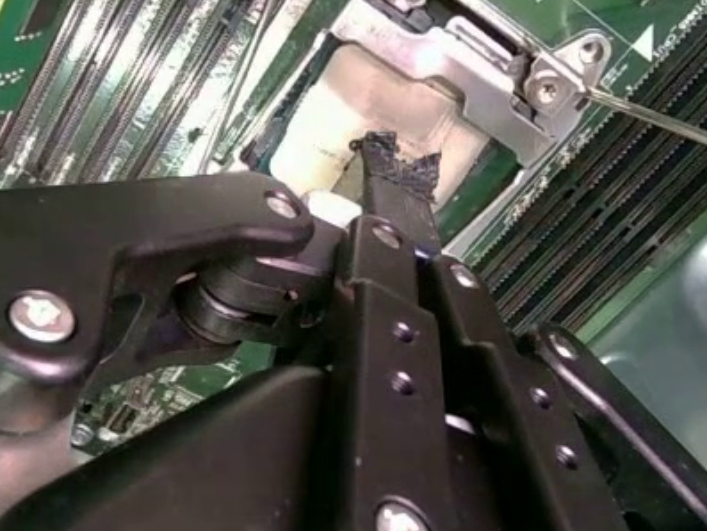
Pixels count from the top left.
is the camera less than 12 cm away from the point at (54, 195)
Yes or no?
Answer:
Yes
is the camera less than 30 cm away from the point at (360, 211)
Yes or no?
Answer:
Yes
is the camera less than 20 cm away from the point at (66, 4)
Yes or no?
Answer:
Yes
is the camera less than 5 cm away from the point at (488, 362)
Yes or no?
Answer:
No
